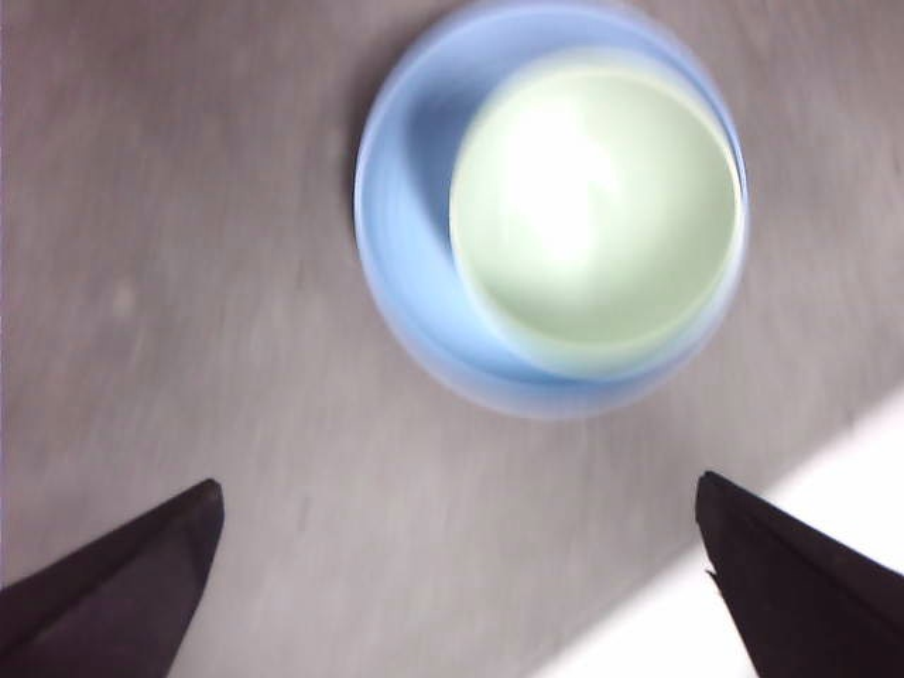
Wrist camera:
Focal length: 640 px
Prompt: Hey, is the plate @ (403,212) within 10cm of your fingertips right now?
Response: No.

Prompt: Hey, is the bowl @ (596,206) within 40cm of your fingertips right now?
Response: Yes.

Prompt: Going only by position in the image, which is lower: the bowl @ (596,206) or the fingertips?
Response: The fingertips.

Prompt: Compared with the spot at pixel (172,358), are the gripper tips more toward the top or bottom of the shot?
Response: Bottom.

